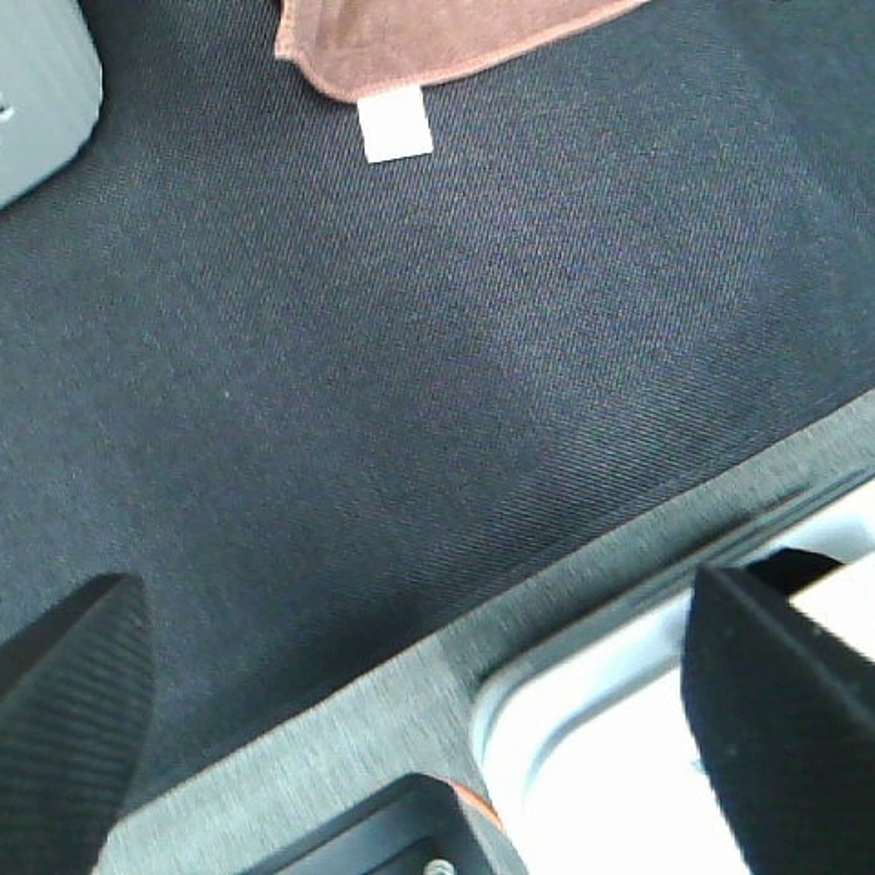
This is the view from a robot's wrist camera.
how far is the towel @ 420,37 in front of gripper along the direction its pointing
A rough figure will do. 29cm ahead.
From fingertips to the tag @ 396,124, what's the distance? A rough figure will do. My estimate: 28cm.
